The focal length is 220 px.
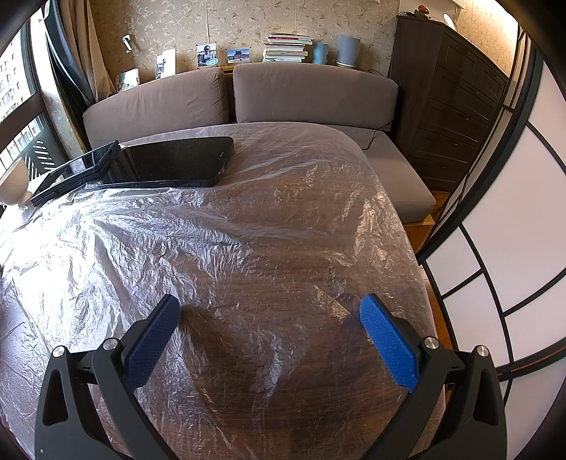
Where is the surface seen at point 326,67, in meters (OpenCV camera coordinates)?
(0.270, -0.882, 0.848)

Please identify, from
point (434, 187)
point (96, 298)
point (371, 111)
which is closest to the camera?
point (96, 298)

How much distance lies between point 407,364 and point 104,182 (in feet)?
0.955

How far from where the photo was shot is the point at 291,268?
0.132 metres

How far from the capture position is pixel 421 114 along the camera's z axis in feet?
2.851

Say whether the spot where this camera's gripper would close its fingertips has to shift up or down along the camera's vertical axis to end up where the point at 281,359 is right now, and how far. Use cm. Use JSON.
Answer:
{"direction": "down", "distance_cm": 2.6}

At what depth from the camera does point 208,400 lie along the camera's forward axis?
8.6 cm

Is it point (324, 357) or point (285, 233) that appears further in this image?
point (285, 233)

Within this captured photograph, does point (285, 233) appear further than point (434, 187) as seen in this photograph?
No

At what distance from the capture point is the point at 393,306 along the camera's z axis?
115mm

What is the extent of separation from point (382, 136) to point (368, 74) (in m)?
0.389

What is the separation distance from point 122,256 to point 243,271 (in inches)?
3.75

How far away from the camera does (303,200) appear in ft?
0.550

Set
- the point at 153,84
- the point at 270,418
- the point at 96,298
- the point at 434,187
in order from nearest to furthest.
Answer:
the point at 270,418
the point at 96,298
the point at 153,84
the point at 434,187

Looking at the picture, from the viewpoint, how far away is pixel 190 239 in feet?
0.470

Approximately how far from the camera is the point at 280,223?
0.153 meters

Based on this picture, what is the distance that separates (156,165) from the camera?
0.189 m

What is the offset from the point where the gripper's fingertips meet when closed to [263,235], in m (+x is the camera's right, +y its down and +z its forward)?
(-0.008, -0.038, 0.017)

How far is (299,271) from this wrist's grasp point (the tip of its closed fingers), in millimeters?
22

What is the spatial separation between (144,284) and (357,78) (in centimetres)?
126.7

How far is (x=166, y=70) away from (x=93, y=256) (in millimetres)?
1353

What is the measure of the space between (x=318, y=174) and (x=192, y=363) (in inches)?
6.90

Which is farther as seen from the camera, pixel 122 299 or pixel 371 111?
pixel 371 111

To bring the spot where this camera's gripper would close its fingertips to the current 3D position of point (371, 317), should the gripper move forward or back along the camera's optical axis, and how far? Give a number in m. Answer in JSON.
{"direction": "back", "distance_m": 0.030}

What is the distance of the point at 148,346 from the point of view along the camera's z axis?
0.075 meters

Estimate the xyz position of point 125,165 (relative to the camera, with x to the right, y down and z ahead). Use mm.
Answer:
(-170, -84, 196)

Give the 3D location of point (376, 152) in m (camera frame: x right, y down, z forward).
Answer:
(0.526, -0.442, 0.973)
